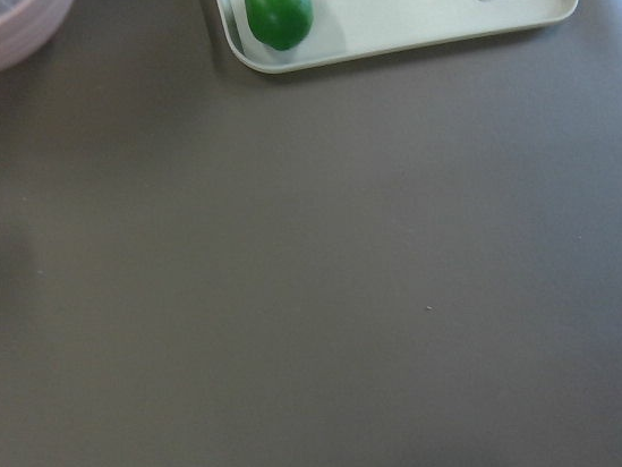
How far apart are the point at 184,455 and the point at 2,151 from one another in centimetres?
23.7

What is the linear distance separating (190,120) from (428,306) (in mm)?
219

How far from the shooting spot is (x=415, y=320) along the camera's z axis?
0.38 meters

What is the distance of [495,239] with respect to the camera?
402 millimetres

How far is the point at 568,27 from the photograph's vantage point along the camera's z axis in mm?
456

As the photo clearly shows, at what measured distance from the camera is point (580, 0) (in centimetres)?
46.5

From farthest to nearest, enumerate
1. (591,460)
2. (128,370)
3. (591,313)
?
(591,313) → (591,460) → (128,370)

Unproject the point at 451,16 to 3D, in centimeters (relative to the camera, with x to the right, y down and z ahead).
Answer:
(11.7, -18.0, 44.0)

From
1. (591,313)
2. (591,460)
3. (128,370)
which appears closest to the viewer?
(128,370)

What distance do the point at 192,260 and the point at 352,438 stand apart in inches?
6.43

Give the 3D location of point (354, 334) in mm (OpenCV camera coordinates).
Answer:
(30, 71, 369)

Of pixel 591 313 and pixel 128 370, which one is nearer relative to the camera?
pixel 128 370

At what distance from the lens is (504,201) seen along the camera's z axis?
41.0 centimetres

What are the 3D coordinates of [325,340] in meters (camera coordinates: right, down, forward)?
(0.010, 0.075, 0.365)

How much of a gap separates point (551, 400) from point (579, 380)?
2.8cm

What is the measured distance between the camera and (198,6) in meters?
0.41

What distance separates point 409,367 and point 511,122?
0.21 meters

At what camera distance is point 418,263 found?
1.274ft

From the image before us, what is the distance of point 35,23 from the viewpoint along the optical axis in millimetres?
310

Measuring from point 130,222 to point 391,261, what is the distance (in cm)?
18.6

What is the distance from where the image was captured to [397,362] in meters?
0.37

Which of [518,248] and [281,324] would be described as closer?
[281,324]

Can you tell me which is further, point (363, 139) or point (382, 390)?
point (363, 139)
